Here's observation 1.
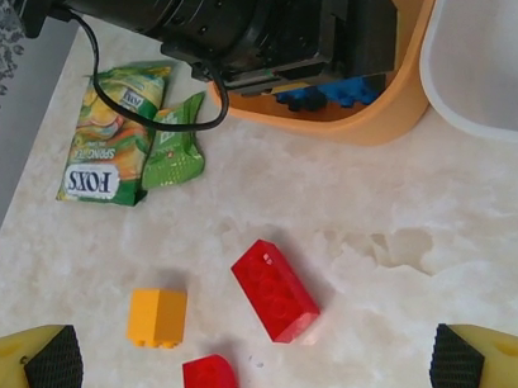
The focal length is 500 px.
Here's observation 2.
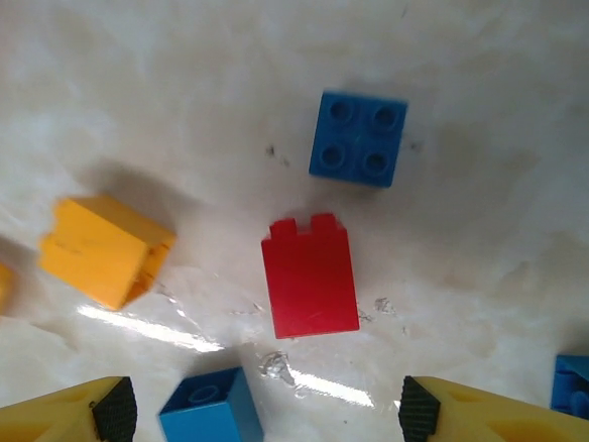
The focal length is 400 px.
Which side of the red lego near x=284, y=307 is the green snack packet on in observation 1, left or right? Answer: Left
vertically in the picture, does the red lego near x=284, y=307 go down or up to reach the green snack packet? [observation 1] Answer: Up
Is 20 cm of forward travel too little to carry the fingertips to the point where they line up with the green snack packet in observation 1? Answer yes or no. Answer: Yes
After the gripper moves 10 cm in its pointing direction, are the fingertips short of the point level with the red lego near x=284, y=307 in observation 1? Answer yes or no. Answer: Yes
